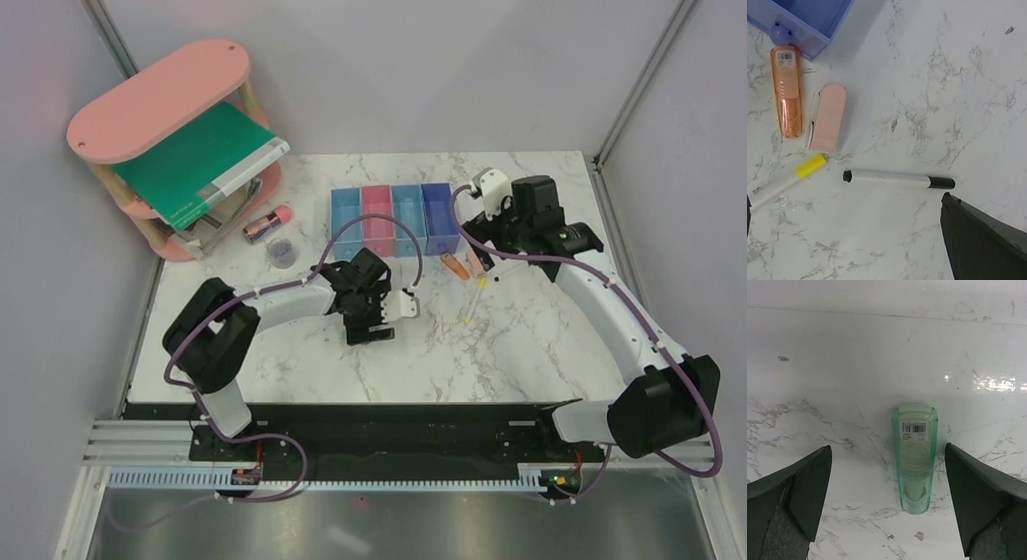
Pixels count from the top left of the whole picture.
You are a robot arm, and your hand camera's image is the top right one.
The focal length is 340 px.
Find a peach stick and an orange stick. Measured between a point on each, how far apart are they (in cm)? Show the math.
Peach stick: at (829, 116), depth ≈ 30.0 cm
Orange stick: at (788, 91), depth ≈ 31.3 cm
Gap in the image plane ≈ 4.6 cm
Depth gap = 31.3 − 30.0 = 1.3 cm
Straight-line distance = √(gap in the image plane² + depth gap²) = √(4.6² + 1.3²) = 4.8 cm
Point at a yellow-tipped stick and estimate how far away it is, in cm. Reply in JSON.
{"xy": [807, 167], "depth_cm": 32.5}
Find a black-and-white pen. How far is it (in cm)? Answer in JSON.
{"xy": [898, 179], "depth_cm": 35.0}
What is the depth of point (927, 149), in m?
0.364
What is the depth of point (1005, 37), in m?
0.378
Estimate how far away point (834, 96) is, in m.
0.296
